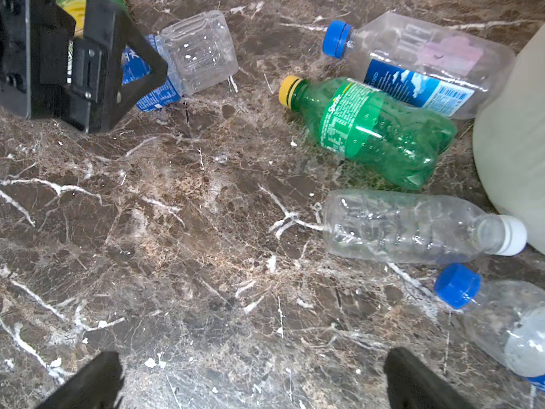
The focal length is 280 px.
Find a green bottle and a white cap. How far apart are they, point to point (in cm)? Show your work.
Green bottle: pixel (388, 135), depth ≈ 22.5 cm
White cap: pixel (514, 244), depth ≈ 22.2 cm
Difference in the image plane ≈ 13.0 cm
Depth difference = 22.5 − 22.2 = 0.3 cm
Distance = √(difference in the image plane² + depth difference²) = √(13.0² + 0.3²) = 13.0 cm
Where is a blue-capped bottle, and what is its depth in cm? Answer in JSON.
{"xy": [440, 68], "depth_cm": 24.3}
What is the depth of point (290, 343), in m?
0.253
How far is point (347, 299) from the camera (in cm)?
25.5
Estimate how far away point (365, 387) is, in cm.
23.7
